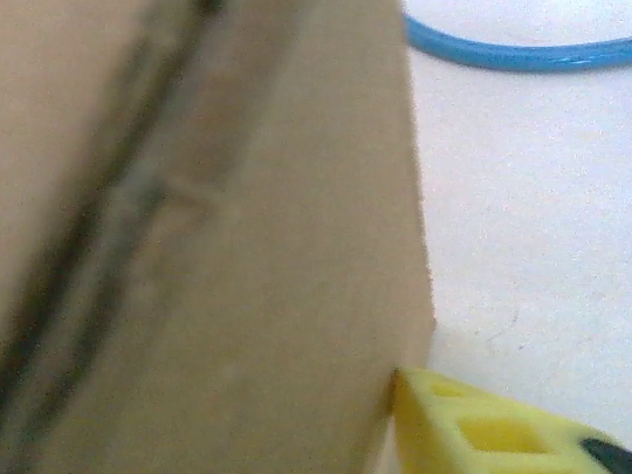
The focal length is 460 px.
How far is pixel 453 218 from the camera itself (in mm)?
168

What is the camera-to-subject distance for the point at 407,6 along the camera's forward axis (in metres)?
0.207

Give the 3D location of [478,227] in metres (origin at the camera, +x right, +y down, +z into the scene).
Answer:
(0.058, -0.003, 0.165)

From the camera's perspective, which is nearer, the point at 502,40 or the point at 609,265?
the point at 609,265

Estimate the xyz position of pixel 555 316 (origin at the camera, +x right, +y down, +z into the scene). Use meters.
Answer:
(0.077, 0.025, 0.149)

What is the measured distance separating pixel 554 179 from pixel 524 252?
29mm

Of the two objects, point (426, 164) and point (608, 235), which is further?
point (426, 164)

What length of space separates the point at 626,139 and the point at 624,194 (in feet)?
0.070

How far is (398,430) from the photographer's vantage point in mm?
81

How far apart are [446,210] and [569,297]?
0.049m

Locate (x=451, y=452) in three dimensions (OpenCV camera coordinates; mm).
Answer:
(18, 29, 62)

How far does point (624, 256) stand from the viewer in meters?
0.149

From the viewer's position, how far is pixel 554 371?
0.471 feet

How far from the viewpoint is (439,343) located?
0.508 feet

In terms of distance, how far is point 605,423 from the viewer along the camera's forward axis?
5.35 inches

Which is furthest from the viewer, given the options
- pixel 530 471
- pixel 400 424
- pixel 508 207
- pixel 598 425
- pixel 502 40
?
pixel 502 40

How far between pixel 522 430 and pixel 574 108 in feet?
0.469

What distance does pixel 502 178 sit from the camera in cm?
16.8

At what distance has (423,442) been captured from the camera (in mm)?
67

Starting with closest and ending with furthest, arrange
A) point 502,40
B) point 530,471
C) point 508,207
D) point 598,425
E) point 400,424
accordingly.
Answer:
point 530,471, point 400,424, point 598,425, point 508,207, point 502,40
